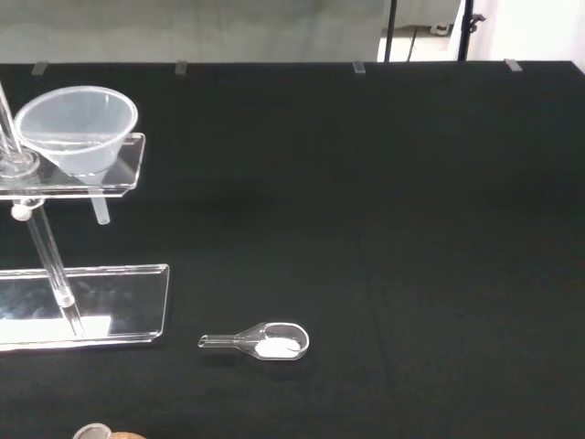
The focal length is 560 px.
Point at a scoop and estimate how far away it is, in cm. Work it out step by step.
Position in the image: (260, 342)
Edge pixels: (199, 341), (309, 341)
Size in the image = 309 − 199 = 110 px
Physical size ≈ 10.7 cm
Distance = focal length × physical size / size in the image = 560 × 10.7 / 110 = 54.5 cm
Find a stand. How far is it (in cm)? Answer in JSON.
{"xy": [83, 301], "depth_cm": 57.9}
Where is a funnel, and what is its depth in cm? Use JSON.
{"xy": [78, 126], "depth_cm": 46.7}
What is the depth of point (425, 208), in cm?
71.1
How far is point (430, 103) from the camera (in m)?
0.90
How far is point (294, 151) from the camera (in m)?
0.79
